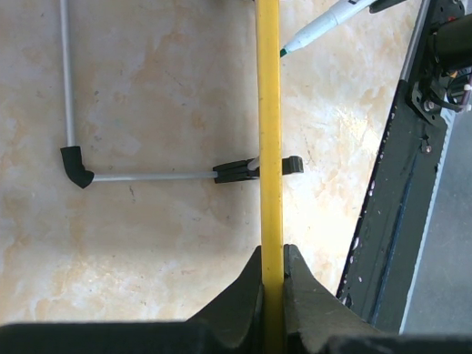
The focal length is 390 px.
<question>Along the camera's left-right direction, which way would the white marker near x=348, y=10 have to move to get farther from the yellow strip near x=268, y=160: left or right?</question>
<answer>right</answer>
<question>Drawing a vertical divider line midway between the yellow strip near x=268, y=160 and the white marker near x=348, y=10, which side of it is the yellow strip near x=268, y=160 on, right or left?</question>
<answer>left</answer>
